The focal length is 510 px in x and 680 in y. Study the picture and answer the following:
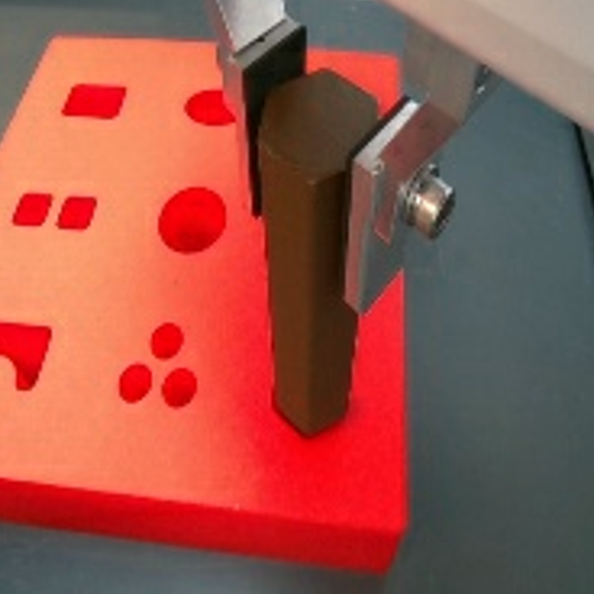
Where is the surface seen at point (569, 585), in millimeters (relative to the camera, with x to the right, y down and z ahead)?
(127, 101, 228)

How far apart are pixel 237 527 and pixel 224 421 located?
34mm

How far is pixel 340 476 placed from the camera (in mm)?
201

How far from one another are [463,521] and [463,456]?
2.6 cm

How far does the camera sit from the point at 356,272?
13.4 cm

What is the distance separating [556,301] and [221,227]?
7.92 inches

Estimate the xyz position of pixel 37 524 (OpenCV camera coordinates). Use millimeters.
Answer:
(-126, 83, 238)

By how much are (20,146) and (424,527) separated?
0.892 ft

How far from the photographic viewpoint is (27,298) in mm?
242

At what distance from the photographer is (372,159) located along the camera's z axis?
0.382 feet

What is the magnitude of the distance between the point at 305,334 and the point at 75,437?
4.42 inches

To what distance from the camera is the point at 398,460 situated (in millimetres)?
205

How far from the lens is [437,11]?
76 mm

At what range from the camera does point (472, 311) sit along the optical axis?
29.9 cm

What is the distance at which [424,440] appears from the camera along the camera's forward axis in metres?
0.261

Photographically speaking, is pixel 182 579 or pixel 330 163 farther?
pixel 182 579

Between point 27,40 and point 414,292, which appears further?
point 27,40

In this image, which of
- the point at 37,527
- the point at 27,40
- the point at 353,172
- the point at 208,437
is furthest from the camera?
the point at 27,40

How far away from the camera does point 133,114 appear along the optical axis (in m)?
0.303

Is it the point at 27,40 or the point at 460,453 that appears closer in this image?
the point at 460,453

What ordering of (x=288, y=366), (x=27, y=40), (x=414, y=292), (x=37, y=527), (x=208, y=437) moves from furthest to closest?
(x=27, y=40) → (x=414, y=292) → (x=37, y=527) → (x=208, y=437) → (x=288, y=366)

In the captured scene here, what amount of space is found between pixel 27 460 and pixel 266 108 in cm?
15.2

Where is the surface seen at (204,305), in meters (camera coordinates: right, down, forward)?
(-0.044, 0.003, 0.239)
